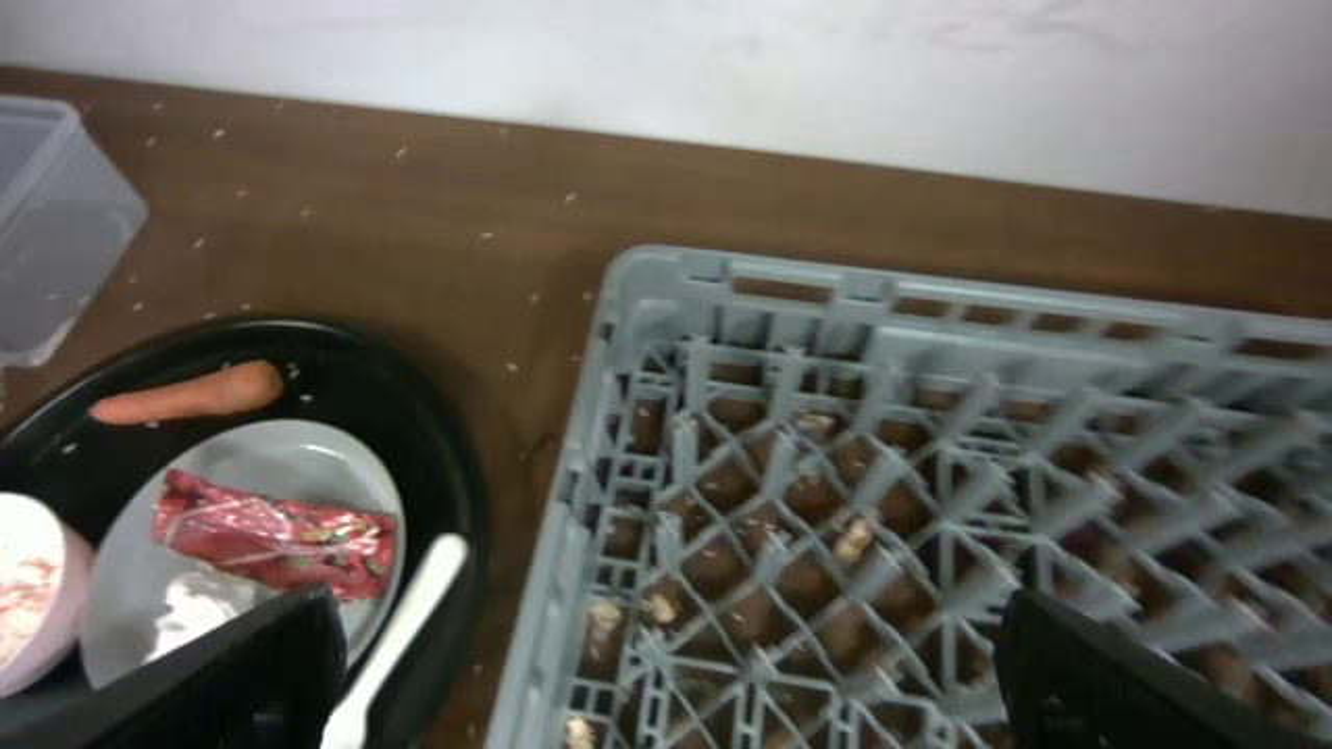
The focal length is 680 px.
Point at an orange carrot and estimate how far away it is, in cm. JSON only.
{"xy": [234, 392], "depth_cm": 44.7}
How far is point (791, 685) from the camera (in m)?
0.365
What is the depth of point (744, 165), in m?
0.581
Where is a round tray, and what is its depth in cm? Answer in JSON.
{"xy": [75, 460], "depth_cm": 45.3}
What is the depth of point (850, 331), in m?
0.443
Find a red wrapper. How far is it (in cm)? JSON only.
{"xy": [279, 541], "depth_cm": 39.7}
